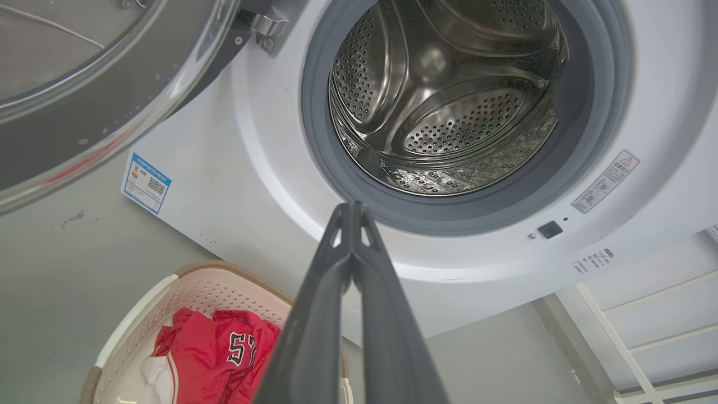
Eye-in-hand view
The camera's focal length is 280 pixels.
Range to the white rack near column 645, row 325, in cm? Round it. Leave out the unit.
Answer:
146
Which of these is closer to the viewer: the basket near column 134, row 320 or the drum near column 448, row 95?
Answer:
basket
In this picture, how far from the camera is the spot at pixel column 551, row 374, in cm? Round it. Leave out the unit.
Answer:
110
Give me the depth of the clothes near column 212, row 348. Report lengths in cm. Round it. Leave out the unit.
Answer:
38
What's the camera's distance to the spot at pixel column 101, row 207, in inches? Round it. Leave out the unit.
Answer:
19
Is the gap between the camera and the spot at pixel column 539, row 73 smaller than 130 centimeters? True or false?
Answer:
true
